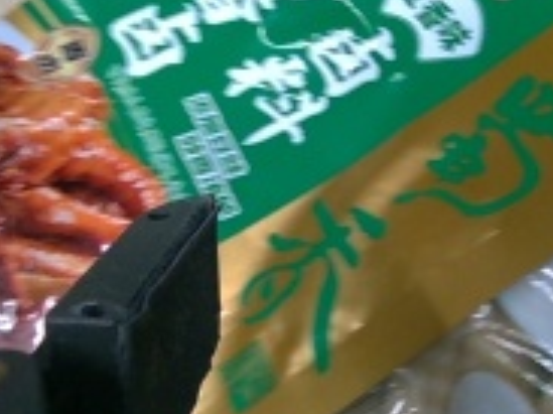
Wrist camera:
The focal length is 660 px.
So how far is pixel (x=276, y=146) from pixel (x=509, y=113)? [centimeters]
That's roughly 6.5 cm.
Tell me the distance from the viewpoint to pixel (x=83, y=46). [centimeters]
About 20.4 cm.
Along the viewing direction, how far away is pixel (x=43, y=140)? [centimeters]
I'd say 19.6 cm.
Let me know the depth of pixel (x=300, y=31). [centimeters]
Approximately 19.6 cm.
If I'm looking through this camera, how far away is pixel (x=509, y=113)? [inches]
It's about 6.3 in away.
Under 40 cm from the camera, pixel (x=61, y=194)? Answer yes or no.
yes
